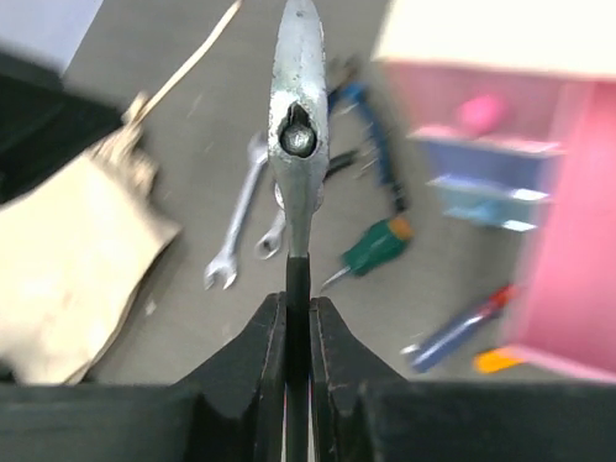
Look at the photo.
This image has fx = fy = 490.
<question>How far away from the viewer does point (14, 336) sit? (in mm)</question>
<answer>534 mm</answer>
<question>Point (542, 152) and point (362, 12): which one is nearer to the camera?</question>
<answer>Point (542, 152)</answer>
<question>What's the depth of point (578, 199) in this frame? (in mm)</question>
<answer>241 mm</answer>
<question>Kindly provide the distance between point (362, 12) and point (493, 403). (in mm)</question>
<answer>542 mm</answer>
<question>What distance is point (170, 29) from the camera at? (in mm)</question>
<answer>617 mm</answer>
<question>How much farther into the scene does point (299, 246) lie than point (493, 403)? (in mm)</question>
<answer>86 mm</answer>
